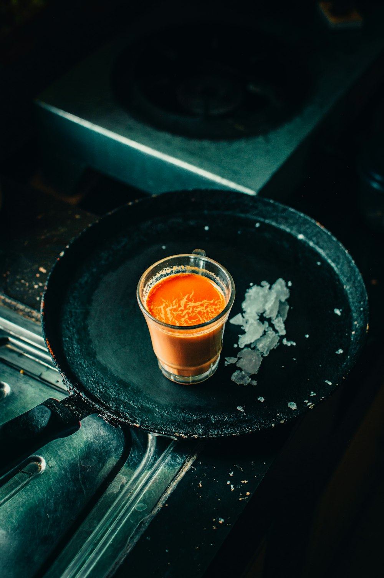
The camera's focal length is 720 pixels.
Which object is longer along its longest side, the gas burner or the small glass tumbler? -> The gas burner.
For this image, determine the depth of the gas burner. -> 31.0 in.
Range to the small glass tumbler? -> 19.1 in.
